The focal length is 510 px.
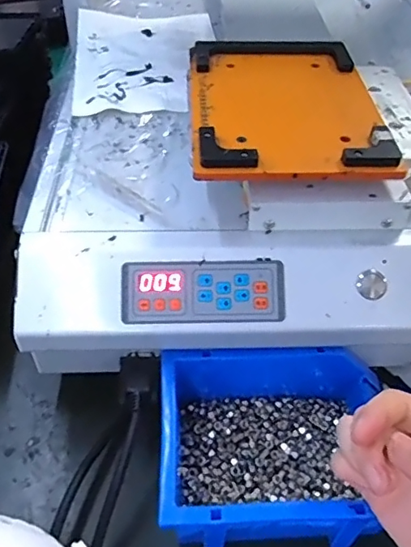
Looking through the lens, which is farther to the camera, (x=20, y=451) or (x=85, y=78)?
(x=85, y=78)

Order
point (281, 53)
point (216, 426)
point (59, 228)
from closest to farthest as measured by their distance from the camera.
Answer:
point (59, 228) < point (216, 426) < point (281, 53)

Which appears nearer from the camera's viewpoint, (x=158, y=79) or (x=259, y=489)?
(x=259, y=489)

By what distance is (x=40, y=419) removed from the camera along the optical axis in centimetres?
45.5

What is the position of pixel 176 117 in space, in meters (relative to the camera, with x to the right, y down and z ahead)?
(-0.028, -0.153, 0.484)

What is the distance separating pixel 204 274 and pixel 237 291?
2.6 cm

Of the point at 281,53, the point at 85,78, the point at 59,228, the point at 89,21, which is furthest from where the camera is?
the point at 89,21

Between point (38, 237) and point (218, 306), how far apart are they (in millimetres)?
141

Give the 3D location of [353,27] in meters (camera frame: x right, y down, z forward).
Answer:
(0.194, -0.320, 0.634)

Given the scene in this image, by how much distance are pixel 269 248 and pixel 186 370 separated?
0.443 feet

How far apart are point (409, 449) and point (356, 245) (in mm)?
158

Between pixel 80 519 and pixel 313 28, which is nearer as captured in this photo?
pixel 80 519

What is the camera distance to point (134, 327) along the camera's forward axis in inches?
14.61

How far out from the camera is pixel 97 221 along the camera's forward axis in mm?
388

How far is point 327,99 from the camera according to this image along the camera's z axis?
1.390 ft

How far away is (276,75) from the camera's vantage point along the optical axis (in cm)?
44.5

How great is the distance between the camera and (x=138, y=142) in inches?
18.02

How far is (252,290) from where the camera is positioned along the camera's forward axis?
1.219 feet

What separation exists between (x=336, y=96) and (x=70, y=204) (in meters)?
0.242

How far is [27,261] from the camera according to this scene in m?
0.369

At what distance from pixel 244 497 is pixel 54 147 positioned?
328 millimetres

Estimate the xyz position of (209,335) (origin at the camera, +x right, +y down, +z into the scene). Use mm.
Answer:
(3, 44, 381)

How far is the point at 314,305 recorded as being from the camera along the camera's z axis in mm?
377
